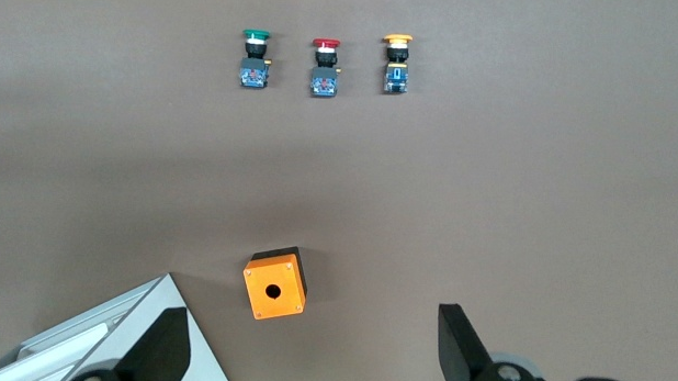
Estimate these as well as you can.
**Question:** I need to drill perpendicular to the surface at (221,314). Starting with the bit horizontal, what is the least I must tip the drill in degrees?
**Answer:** about 90°

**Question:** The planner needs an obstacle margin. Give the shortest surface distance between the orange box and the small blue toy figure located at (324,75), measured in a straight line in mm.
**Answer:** about 228 millimetres

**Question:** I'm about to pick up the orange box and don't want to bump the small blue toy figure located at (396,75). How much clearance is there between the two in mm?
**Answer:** about 265 millimetres

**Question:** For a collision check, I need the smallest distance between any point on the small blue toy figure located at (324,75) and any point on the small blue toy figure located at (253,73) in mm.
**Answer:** about 57 millimetres

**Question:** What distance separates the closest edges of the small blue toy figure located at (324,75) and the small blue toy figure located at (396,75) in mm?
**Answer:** about 61 millimetres

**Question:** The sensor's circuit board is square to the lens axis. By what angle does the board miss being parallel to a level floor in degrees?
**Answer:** about 15°

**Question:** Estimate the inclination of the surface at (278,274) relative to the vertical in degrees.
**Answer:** about 86°

